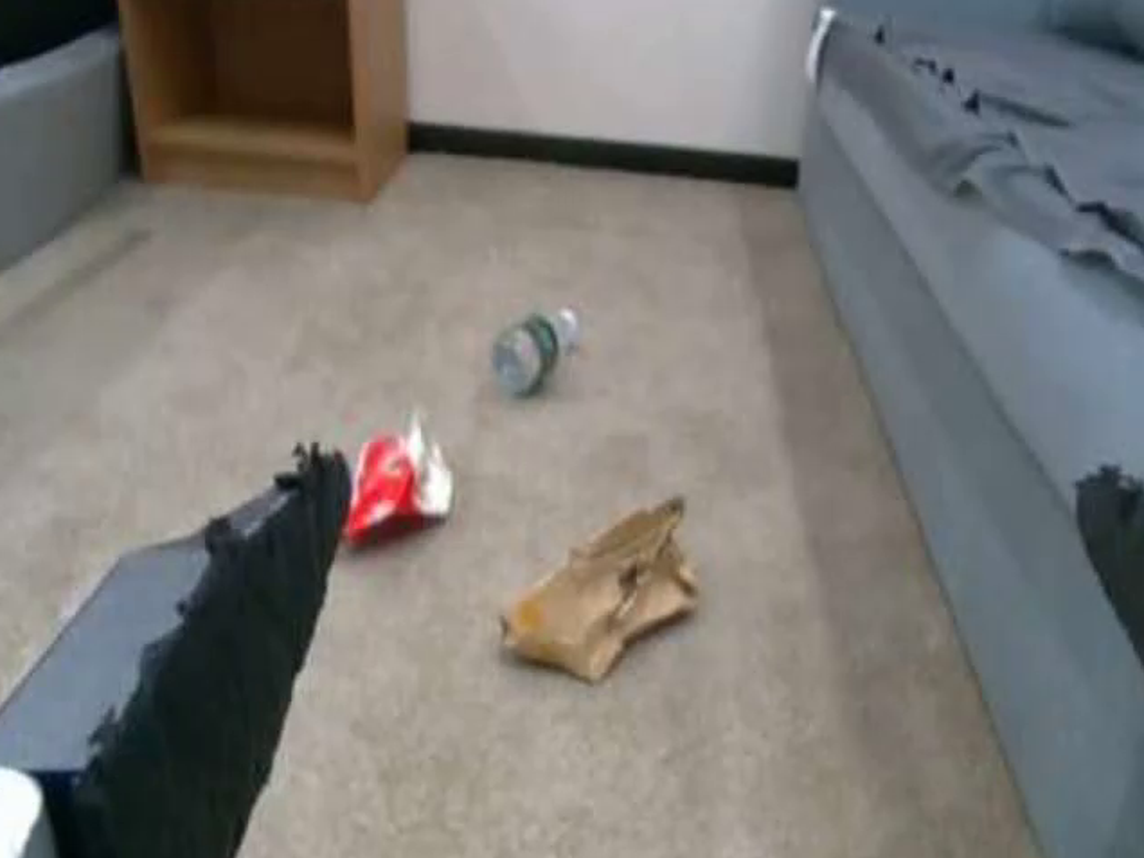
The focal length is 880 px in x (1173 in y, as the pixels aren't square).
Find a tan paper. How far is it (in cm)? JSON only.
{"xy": [621, 587], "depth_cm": 75.7}
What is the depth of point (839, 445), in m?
1.052
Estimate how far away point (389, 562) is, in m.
0.814
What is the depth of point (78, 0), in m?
1.390
